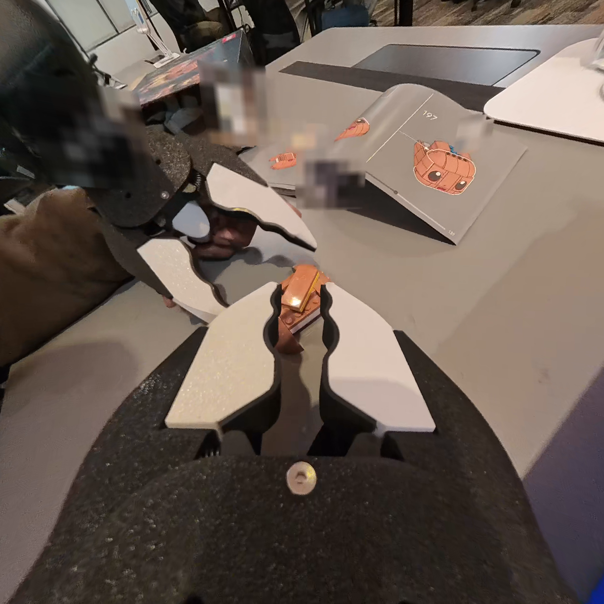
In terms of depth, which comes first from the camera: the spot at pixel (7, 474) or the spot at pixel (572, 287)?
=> The spot at pixel (572, 287).
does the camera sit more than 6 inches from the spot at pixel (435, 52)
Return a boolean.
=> True
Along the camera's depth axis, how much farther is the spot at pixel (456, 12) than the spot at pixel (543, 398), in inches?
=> 96 inches.
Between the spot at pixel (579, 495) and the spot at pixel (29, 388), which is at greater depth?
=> The spot at pixel (29, 388).
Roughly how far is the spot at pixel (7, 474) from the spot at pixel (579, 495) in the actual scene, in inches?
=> 14 inches.
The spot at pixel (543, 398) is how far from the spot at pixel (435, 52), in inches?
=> 19 inches.
